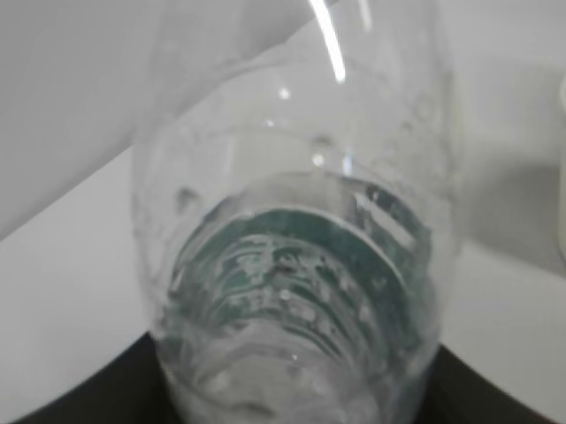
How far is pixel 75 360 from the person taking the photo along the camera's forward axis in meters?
0.24

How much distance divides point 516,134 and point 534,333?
5.24 inches

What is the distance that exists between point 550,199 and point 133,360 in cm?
23.3

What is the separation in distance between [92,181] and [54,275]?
0.09m

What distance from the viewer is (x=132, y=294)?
27.0 centimetres

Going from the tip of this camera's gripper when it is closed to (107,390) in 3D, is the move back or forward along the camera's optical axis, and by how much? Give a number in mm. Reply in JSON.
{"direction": "back", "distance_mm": 48}

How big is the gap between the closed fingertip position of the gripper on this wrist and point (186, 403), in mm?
36

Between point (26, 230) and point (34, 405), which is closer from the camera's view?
point (34, 405)

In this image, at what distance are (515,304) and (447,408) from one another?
0.16 metres

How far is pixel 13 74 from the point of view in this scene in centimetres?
28.7

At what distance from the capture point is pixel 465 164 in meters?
0.27

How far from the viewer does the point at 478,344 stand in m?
0.20

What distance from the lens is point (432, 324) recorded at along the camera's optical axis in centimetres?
20.3

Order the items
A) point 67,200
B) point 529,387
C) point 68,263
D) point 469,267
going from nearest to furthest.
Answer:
point 529,387 < point 469,267 < point 68,263 < point 67,200

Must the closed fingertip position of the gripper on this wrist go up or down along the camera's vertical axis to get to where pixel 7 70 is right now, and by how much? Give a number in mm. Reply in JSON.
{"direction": "up", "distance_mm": 114}

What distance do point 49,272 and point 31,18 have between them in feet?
0.55

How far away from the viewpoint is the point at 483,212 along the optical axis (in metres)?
0.24

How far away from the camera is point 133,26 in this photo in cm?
32.9

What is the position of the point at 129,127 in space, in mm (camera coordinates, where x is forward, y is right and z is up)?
(361, -127, 58)

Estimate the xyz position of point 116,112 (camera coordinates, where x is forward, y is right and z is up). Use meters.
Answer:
(0.347, -0.132, 0.067)

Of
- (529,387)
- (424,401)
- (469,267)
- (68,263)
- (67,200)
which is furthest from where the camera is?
(67,200)

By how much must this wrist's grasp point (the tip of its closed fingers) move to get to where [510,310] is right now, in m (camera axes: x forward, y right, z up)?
(0.082, 0.102, -0.020)

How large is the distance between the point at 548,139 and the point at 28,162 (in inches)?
13.62

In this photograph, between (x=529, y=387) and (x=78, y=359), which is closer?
(x=529, y=387)

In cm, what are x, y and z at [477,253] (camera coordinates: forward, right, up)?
(22.6, 10.0, -2.9)

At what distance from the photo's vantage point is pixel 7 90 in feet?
0.94

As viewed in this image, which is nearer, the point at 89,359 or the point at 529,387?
the point at 529,387
